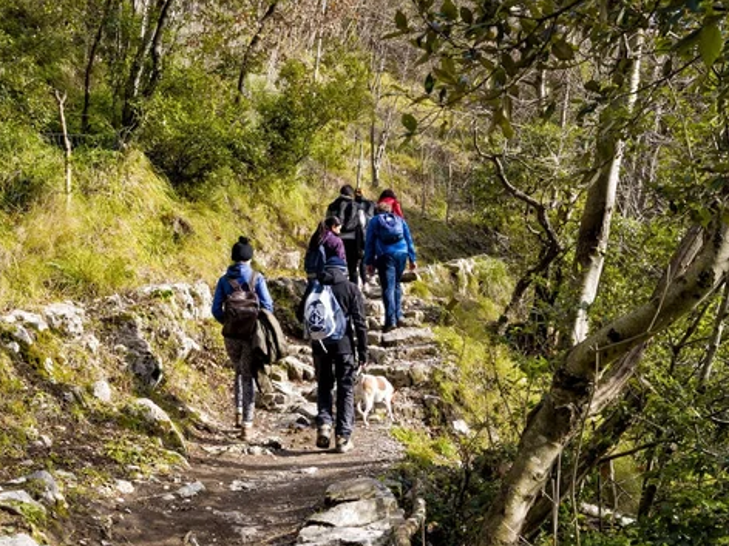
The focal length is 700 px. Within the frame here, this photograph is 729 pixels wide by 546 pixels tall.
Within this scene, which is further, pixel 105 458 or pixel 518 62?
pixel 105 458

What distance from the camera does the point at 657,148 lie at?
5171 millimetres

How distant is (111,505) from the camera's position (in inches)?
213

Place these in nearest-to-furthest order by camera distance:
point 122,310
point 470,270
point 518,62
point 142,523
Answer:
point 518,62 < point 142,523 < point 122,310 < point 470,270

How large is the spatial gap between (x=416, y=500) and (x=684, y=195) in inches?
135

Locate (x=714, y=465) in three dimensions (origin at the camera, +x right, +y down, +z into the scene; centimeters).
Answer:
(209, 115, 419)

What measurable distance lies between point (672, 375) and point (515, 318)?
7.92 metres

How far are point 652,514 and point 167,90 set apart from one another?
9.87 metres

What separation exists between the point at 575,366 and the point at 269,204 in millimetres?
11274

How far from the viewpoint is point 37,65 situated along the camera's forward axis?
1080 centimetres

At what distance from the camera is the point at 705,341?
200 inches

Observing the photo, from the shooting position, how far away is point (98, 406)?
22.4 ft

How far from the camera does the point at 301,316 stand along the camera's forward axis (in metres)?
7.48

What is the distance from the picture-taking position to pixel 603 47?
7.45ft

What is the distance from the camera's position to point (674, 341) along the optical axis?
16.8 feet

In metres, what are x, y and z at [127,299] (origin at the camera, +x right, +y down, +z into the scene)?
(-2.86, 0.32, 8.56)

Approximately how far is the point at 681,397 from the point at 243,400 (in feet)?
16.2

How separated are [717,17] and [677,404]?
3292mm

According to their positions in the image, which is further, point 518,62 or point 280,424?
point 280,424

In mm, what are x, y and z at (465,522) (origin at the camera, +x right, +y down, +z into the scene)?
(774, 1905, 5407)

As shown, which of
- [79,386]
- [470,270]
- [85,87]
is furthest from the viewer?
[470,270]

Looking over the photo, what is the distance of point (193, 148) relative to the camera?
11574mm

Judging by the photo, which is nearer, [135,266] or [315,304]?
[315,304]
